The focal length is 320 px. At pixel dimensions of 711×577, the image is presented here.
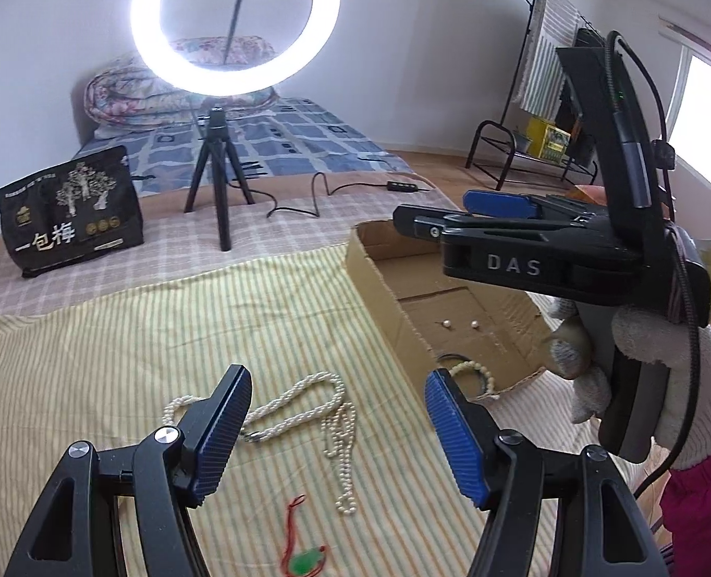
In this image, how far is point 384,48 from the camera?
4.586ft

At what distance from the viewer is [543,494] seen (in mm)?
62

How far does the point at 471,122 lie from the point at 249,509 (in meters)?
2.395

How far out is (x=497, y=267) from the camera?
0.375ft

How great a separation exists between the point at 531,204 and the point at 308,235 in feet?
1.135

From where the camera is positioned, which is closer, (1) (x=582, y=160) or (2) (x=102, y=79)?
(2) (x=102, y=79)

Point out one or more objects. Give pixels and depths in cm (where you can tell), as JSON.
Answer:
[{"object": "cardboard box", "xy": [444, 295], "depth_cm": 41.8}, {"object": "pearl necklace", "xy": [304, 409]}]

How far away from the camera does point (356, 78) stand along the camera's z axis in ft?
4.885

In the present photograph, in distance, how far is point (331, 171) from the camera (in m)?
0.711

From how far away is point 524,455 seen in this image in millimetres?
67

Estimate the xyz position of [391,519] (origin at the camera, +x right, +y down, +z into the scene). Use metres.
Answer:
(0.033, 0.189, 0.212)

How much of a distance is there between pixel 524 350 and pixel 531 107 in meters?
1.932

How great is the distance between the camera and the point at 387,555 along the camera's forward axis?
187 millimetres

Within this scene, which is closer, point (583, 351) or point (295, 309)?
point (583, 351)

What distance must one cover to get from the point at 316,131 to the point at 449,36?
1314mm

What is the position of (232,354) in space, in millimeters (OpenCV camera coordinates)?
(-122, 66, 299)

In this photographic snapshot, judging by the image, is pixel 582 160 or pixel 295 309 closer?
pixel 295 309

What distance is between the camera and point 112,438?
20.1 centimetres
